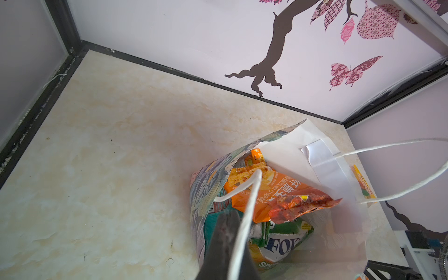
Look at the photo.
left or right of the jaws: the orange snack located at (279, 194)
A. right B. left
A. right
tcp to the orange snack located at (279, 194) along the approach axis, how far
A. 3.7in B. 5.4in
A. 3.7in
